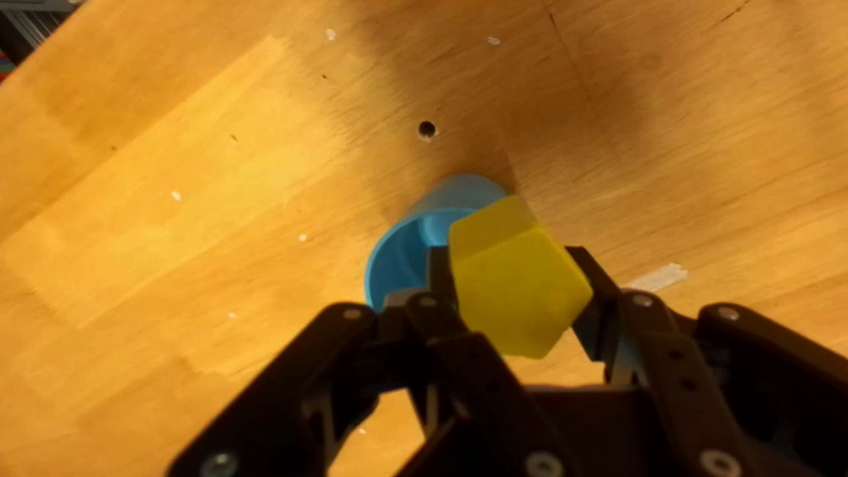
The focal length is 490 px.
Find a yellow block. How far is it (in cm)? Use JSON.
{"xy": [522, 283], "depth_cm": 13.9}
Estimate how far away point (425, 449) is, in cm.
8.2
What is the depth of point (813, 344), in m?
0.109
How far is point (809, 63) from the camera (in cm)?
23.4
